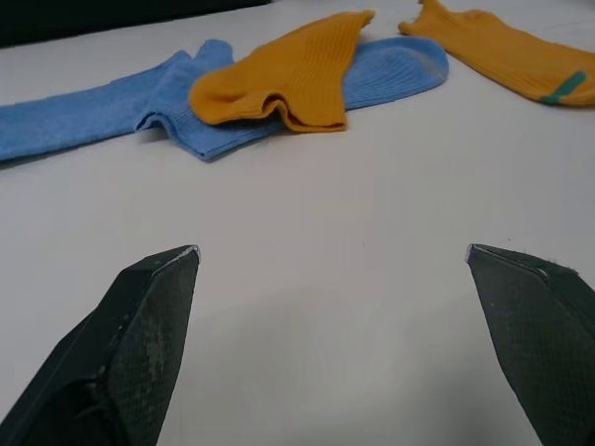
Q: Let me know the depth of point (188, 298).
A: 96 mm.
Q: What is the distance between the camera and point (319, 415)?
A: 110 mm.
Q: What's the camera's distance to point (390, 262)?
A: 152 mm.
